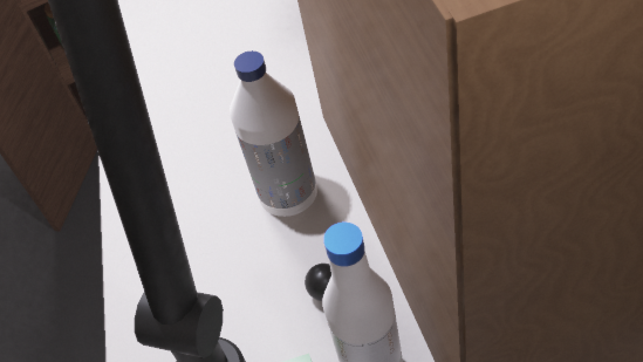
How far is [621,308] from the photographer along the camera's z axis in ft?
2.208

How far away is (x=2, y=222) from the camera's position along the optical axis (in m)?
1.986

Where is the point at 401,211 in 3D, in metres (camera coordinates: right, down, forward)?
(0.067, 0.026, 0.698)

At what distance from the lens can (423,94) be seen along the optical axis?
1.587 feet

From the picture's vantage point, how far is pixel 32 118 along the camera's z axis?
5.922 ft

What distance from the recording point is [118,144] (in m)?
0.578

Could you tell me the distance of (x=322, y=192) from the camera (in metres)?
0.959

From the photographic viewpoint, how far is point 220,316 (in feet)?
2.418

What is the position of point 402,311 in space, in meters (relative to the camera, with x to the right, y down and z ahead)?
(0.083, 0.134, 0.845)

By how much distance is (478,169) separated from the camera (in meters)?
0.477

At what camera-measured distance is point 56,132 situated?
6.241 feet
